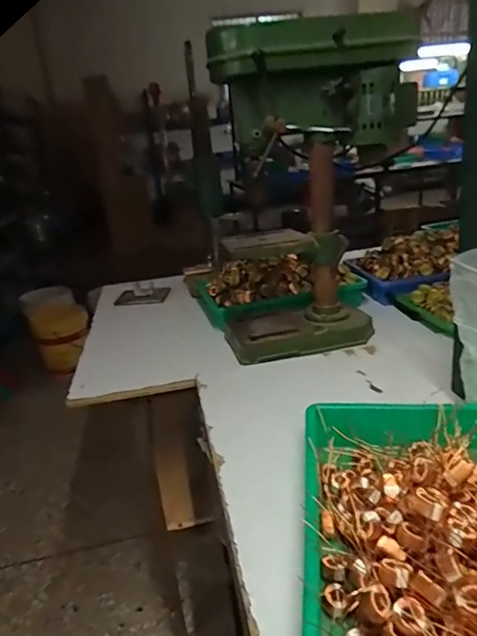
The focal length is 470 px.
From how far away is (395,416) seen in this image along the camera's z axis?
0.557 meters

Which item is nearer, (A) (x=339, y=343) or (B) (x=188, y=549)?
(A) (x=339, y=343)

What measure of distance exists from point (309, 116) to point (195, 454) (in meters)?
0.796

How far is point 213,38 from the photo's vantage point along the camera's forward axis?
0.720 metres

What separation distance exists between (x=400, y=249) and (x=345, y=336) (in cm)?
34.1

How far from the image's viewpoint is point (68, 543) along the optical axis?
1.381 metres

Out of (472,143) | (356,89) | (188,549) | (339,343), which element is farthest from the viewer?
(188,549)

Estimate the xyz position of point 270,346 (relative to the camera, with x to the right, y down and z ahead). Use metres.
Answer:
(0.060, 0.054, 0.871)

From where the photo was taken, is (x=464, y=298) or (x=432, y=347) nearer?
(x=464, y=298)

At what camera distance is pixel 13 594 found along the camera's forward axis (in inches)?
49.57

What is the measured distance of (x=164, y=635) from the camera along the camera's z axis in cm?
111.7

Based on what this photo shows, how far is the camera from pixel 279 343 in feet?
2.883

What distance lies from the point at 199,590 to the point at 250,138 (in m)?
1.108

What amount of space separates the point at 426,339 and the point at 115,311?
0.770 metres

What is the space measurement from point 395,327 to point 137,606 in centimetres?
95.5

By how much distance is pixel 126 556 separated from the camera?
1348 millimetres

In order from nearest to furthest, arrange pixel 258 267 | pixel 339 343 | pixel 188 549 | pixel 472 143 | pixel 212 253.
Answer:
1. pixel 472 143
2. pixel 339 343
3. pixel 258 267
4. pixel 212 253
5. pixel 188 549

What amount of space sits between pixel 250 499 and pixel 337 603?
1.017 ft

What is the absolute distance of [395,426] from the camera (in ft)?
1.829

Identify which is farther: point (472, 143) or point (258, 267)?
point (258, 267)

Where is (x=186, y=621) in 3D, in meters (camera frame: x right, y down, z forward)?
(-0.126, 0.738, 1.134)

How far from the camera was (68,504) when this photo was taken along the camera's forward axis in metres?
1.666

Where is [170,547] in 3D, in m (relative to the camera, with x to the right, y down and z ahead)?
(-0.197, 0.666, 1.352)
